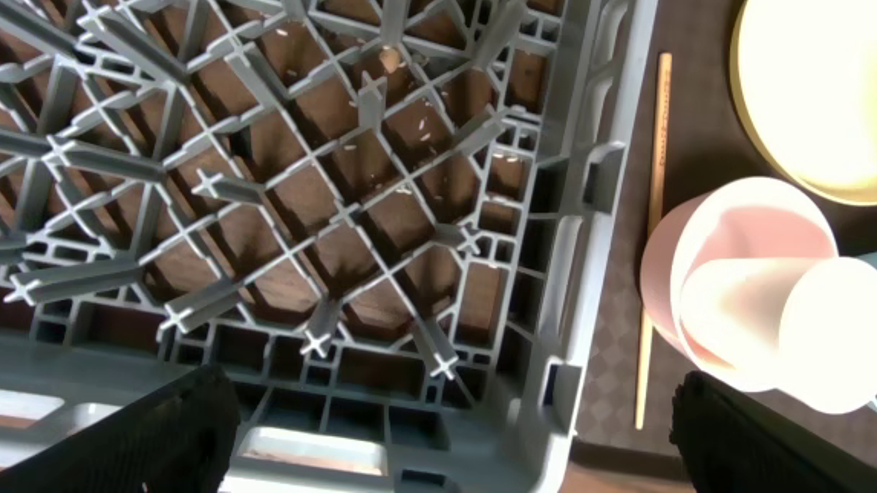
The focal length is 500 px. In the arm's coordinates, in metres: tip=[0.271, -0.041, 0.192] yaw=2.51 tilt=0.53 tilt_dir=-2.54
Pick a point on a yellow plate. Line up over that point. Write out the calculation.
Yellow plate: at (837, 31)
Where the gripper would land: (388, 287)
Error right in the picture ≈ 0.303 m
Error up in the picture ≈ 0.175 m
Picture right, in the arm's axes = (cos(yaw), sin(yaw)) = (cos(2.51), sin(2.51)) = (-0.807, 0.590)
Picture up, in the arm's axes = (-sin(yaw), cos(yaw)) = (-0.590, -0.807)
Move = error right · picture right + error up · picture up = 0.303 · (-0.807, 0.590) + 0.175 · (-0.590, -0.807) = (-0.348, 0.038) m
Goal = tip + move = (0.271, -0.041) + (-0.348, 0.038) = (-0.077, -0.003) m
Distance to move = √((-0.348)² + 0.038²) = 0.350 m
Lined up to begin with (within 0.02 m)? 0.350 ≥ 0.02, so no
